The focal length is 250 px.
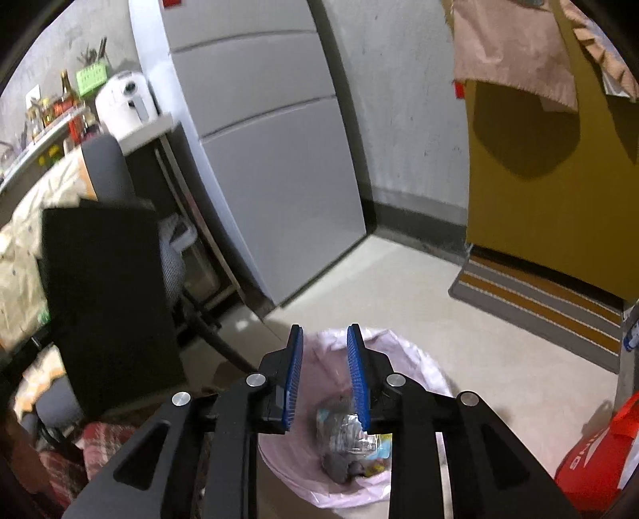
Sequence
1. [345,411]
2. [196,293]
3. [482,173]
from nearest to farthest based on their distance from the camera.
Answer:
[345,411] → [482,173] → [196,293]

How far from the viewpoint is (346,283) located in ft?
2.88

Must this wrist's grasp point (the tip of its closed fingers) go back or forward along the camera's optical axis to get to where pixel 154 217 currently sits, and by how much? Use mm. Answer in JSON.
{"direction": "forward", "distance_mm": 64}

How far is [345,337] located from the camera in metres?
0.38

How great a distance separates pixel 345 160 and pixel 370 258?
15.17 inches

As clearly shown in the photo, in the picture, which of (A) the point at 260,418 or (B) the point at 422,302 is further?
(B) the point at 422,302

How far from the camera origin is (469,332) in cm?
59.5

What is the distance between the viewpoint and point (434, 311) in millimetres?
685

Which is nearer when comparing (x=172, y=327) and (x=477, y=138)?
(x=172, y=327)

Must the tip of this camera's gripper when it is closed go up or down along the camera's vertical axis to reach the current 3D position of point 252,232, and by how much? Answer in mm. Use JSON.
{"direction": "up", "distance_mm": 150}

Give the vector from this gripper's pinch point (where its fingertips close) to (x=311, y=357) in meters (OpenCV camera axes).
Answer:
(-0.018, 0.102, 0.256)

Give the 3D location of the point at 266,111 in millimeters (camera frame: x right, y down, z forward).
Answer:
(-155, -444, 562)

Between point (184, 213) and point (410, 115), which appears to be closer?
point (410, 115)

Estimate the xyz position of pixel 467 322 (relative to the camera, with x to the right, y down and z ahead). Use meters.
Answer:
(0.426, 0.147, 0.620)

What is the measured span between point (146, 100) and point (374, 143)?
87.8cm

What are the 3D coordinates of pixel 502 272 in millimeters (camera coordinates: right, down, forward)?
(624, 2, 686)

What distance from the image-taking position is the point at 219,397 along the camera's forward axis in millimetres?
69

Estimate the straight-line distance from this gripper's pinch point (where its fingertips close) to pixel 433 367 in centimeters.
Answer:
24.6

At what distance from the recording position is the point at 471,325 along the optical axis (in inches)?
23.96

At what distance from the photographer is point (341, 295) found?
0.84 meters

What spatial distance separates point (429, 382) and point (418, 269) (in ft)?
1.99

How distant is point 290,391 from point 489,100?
2.319ft

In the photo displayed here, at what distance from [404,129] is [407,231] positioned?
16.88 inches

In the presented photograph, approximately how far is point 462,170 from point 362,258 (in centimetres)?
50.8

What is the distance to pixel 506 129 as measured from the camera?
410mm

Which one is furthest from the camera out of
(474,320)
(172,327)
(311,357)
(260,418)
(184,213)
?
(184,213)

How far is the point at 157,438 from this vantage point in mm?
48
